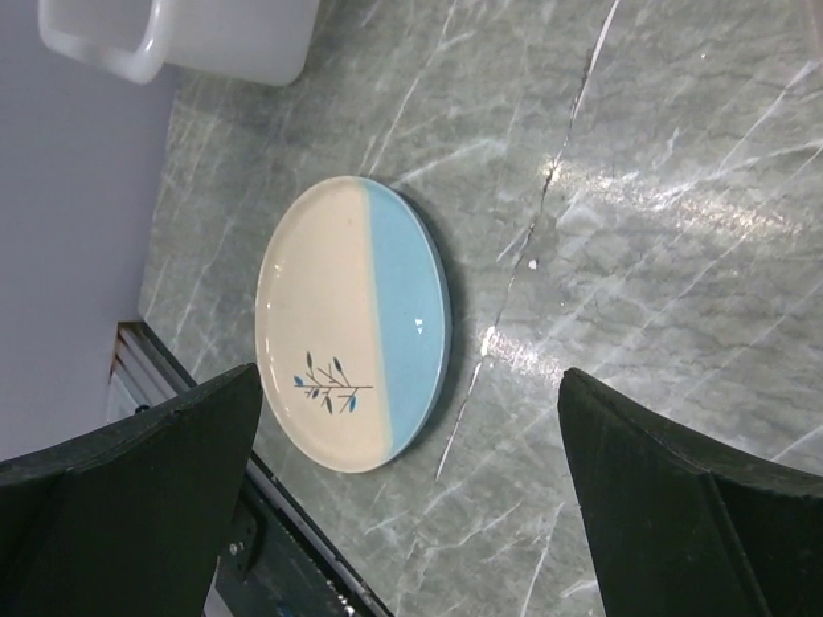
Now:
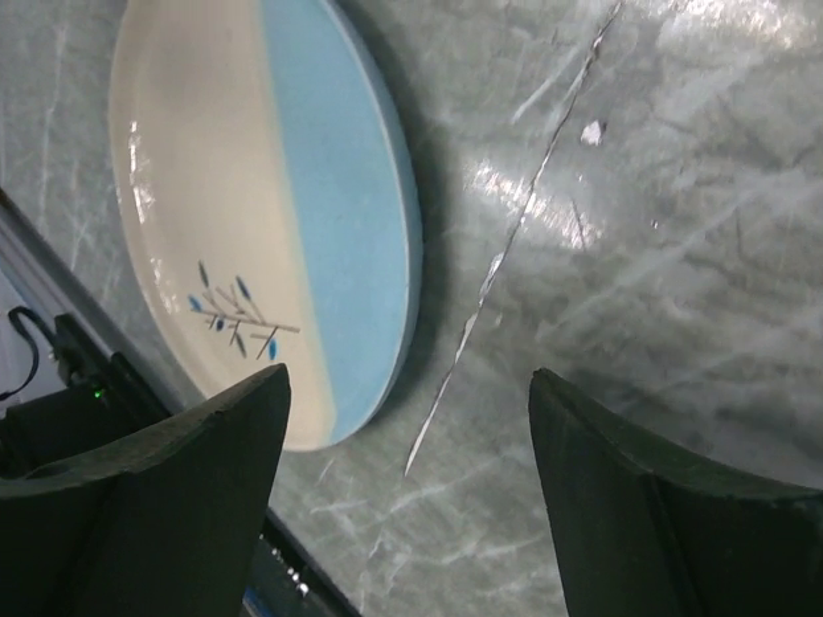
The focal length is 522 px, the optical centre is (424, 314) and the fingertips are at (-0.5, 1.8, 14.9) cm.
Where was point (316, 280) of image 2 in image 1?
[387, 353]
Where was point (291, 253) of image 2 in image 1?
[373, 338]
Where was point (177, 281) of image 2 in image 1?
[288, 367]
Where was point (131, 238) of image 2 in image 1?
[258, 342]
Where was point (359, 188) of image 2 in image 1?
[417, 296]
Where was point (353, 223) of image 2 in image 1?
[413, 316]
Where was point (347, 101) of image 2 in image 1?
[414, 252]
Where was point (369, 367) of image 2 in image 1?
[415, 404]
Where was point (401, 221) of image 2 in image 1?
[441, 311]
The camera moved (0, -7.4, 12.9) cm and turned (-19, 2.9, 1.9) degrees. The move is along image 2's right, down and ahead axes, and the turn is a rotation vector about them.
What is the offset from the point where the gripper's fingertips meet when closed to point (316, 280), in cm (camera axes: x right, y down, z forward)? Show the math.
Same point in image 1: (387, 353)
Lens distortion: small
Without the rotation = (387, 353) rotated by (19, -2.9, -1.9) degrees = (357, 178)
Disparity in y = 178 - 280 = -102 px
Pixels from centre = 178 - 314 = -136 px
Depth = (focal length * move down - pixels from centre * move ahead) / disparity = (522 * (-7.4) - (-136) * 12.9) / (-102) = (-3862.8 - (-1754.4)) / (-102) = -2108.4 / (-102) = 20.7 cm
Right of the camera = (x - centre x) * depth / focal length = (316 - 424) * 20.7 / 522 = -4.3 cm
Down from the camera = (y - centre y) * depth / focal length = (280 - 314) * 20.7 / 522 = -1.3 cm
Offset = (right, down, depth) - fingertips = (-4.3, -1.3, 20.7) - (-0.5, 1.8, 14.9) = (-3.8, -3.1, 5.8) cm
Between the fingers? no
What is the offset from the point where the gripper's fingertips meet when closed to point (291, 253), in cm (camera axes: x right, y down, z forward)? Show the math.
Same point in image 1: (373, 338)
Lens distortion: small
Without the rotation = (373, 338) rotated by (19, -2.9, -1.9) degrees = (341, 163)
Disparity in y = 163 - 253 = -90 px
Pixels from centre = 163 - 314 = -151 px
Depth = (focal length * move down - pixels from centre * move ahead) / disparity = (522 * (-7.4) - (-151) * 12.9) / (-90) = (-3862.8 - (-1947.9)) / (-90) = -1914.9 / (-90) = 21.3 cm
Right of the camera = (x - centre x) * depth / focal length = (291 - 424) * 21.3 / 522 = -5.4 cm
Down from the camera = (y - centre y) * depth / focal length = (253 - 314) * 21.3 / 522 = -2.5 cm
Offset = (right, down, depth) - fingertips = (-5.4, -2.5, 21.3) - (-0.5, 1.8, 14.9) = (-4.9, -4.3, 6.4) cm
Between the fingers? no
